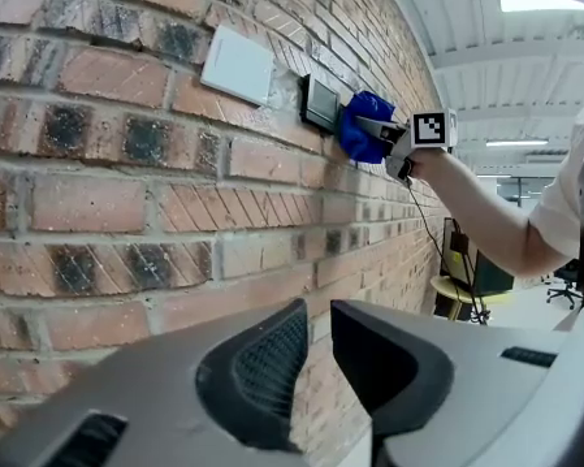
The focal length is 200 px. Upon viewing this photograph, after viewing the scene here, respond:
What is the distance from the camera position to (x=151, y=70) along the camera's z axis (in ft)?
0.45

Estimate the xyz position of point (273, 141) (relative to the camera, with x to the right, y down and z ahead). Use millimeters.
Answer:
(-27, -126, 251)

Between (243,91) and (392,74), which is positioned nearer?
(243,91)

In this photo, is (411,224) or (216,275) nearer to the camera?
(216,275)

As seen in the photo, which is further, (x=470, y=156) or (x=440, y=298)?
(x=470, y=156)

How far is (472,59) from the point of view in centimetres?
105.4

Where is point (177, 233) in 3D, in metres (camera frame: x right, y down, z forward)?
(-0.119, 0.002, 0.192)

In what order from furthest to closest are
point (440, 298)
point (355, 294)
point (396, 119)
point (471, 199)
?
point (440, 298), point (396, 119), point (355, 294), point (471, 199)

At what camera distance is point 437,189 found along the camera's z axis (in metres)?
0.31

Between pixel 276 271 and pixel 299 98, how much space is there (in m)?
0.27

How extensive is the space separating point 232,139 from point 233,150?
0.01 meters

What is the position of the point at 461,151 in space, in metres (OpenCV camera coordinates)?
(3.549, -1.632, 3.023)

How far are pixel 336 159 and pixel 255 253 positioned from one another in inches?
9.10

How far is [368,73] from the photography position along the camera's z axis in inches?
15.97

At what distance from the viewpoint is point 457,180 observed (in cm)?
27.4

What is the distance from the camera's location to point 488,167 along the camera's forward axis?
2.85m

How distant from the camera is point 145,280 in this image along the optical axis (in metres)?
0.18

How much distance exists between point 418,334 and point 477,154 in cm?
496.6

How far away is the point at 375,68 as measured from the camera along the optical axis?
428mm

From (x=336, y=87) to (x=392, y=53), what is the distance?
0.54 metres

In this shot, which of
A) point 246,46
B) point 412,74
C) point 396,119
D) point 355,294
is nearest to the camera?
point 246,46

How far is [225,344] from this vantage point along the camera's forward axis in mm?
71

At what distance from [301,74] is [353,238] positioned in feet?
1.13
